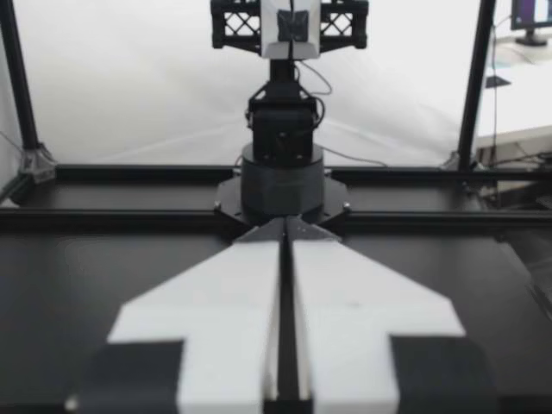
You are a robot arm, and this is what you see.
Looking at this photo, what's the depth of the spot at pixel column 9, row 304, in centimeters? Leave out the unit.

63.1

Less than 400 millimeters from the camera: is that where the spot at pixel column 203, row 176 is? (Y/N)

N.

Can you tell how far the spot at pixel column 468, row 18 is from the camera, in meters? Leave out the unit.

0.919

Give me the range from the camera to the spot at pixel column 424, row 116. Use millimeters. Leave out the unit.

1007

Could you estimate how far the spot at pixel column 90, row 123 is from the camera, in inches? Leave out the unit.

40.0

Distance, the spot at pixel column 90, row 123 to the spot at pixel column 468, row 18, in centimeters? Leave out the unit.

69.4

